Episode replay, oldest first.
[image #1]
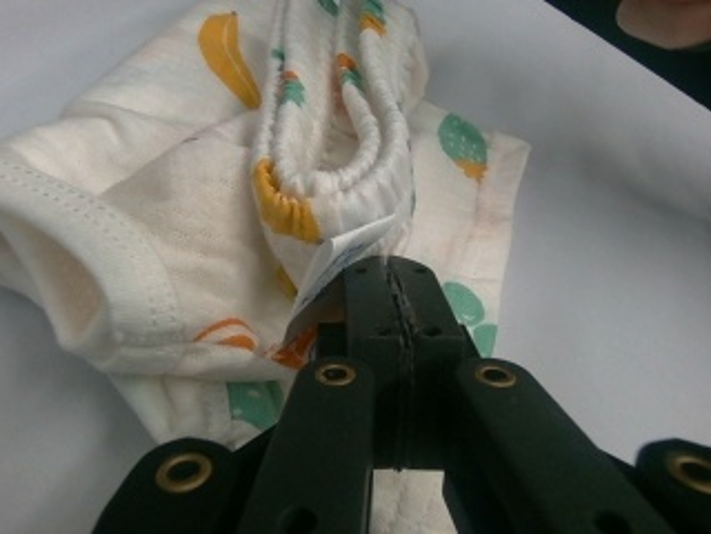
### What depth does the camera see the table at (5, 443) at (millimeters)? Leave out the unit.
89

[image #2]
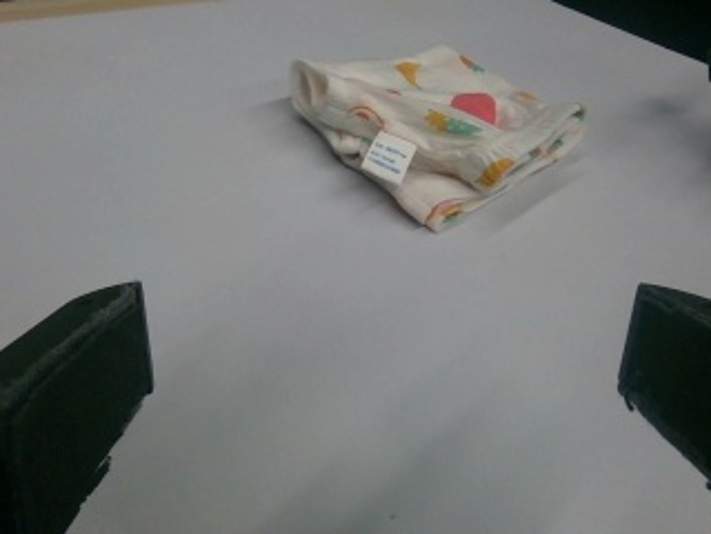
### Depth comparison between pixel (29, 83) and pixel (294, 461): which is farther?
pixel (29, 83)

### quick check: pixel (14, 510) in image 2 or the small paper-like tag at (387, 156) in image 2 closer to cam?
pixel (14, 510) in image 2

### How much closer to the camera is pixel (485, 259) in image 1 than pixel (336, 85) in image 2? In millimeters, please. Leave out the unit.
80

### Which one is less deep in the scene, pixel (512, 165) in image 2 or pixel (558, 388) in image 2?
pixel (558, 388) in image 2

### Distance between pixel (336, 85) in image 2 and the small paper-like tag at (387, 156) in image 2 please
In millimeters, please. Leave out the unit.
51

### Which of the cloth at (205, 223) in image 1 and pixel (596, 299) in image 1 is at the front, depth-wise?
cloth at (205, 223) in image 1

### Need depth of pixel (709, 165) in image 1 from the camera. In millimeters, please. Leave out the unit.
303

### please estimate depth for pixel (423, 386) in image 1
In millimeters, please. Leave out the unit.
79

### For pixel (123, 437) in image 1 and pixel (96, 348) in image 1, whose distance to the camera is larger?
pixel (123, 437) in image 1

